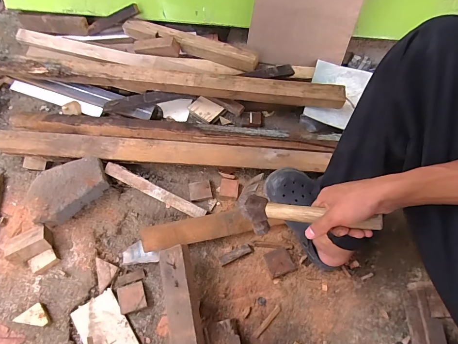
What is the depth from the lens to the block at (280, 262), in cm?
73.2
